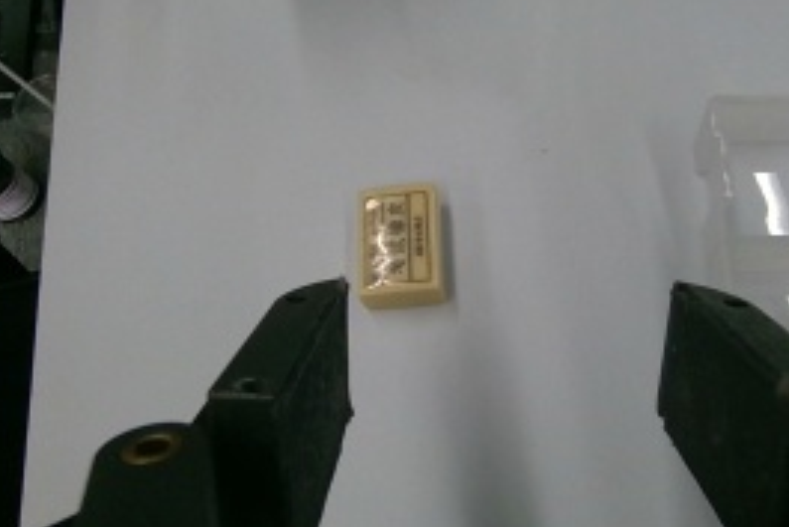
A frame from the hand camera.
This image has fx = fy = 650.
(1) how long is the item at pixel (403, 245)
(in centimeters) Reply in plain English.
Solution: Somewhere around 3.4 centimeters.
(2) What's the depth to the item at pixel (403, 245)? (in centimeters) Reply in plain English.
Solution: Looks like 17.6 centimeters.
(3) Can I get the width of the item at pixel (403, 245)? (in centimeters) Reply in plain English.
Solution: About 2.3 centimeters.
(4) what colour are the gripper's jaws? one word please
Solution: black
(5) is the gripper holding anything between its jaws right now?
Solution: no, it's not holding anything
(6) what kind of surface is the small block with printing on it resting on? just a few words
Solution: a plain white tabletop
